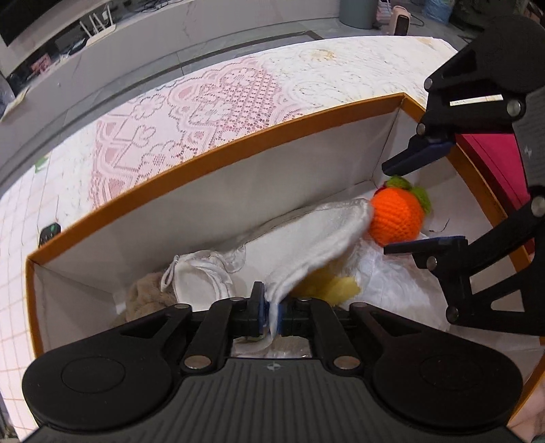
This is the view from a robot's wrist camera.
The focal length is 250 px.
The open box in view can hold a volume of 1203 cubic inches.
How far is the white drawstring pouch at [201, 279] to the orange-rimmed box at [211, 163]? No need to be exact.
Around 7 centimeters
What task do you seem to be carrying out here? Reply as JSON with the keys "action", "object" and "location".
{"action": "picking up or putting down", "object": "white cloth or bag", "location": "open box"}
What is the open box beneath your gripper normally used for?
It is normally used for storing or carrying things.
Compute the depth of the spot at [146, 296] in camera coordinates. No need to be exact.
Around 17 centimeters
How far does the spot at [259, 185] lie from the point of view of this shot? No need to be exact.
Around 18 centimeters
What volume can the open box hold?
The open box can hold 1203 cubic inches.
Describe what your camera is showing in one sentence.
A black gripper holds a piece of thin white material over an open box with a brown rim, which also contains a round orange item with green parts and other soft things, while another dark robotic gripper reaches in from the right.
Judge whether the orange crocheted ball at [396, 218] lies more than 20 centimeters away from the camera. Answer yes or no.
No
